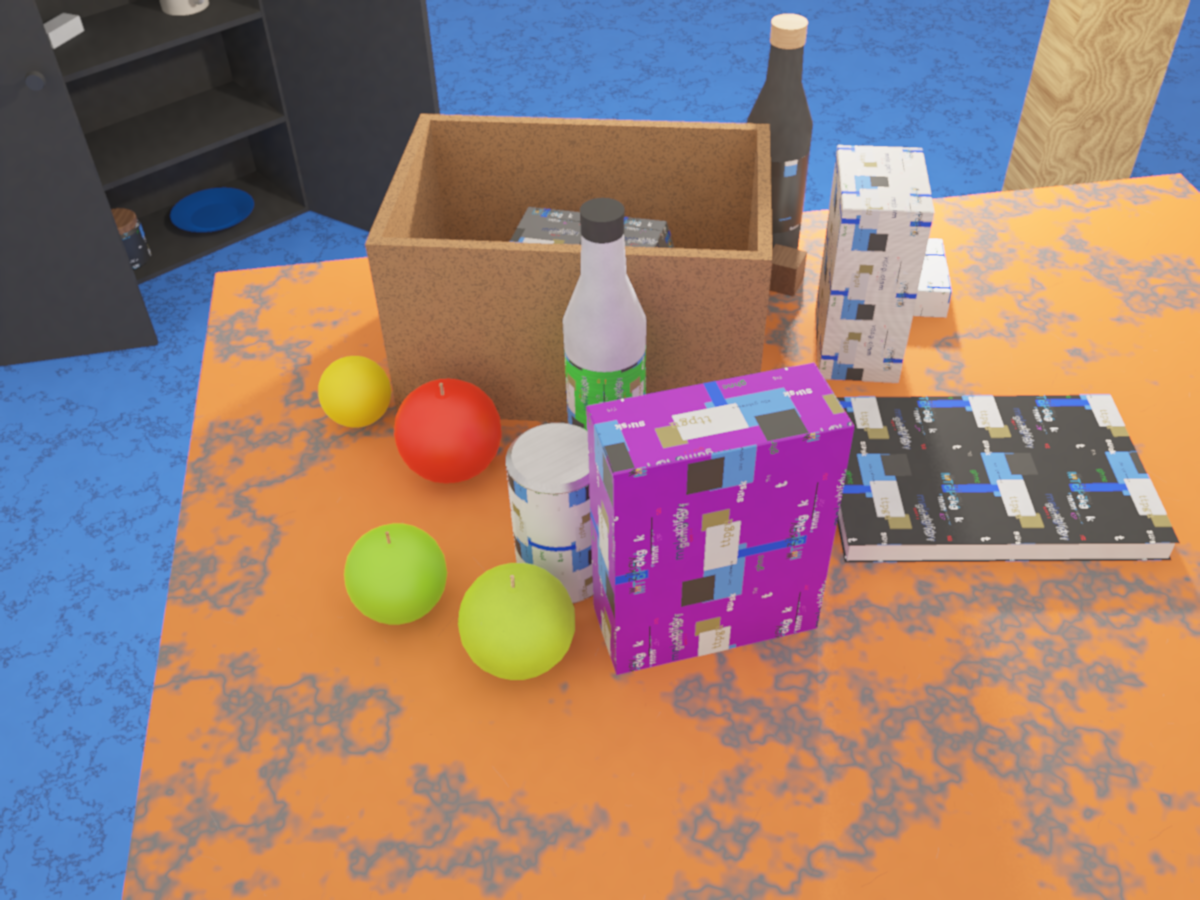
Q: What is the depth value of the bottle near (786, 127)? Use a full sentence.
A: Looking through the camera, the bottle near (786, 127) is about 39.9 inches away.
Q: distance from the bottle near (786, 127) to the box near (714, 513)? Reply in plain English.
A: Straight-line distance, the bottle near (786, 127) to the box near (714, 513): 18.4 inches.
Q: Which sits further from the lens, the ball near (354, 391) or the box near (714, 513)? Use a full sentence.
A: Depth comparison of the box near (714, 513) and the ball near (354, 391): the farther is the ball.
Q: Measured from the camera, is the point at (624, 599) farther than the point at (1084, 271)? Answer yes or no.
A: No
